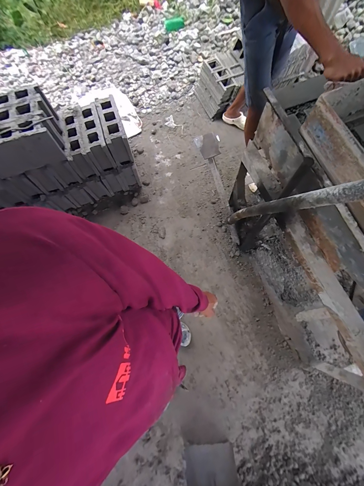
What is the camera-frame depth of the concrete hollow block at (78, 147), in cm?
138.5
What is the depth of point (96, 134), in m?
1.333
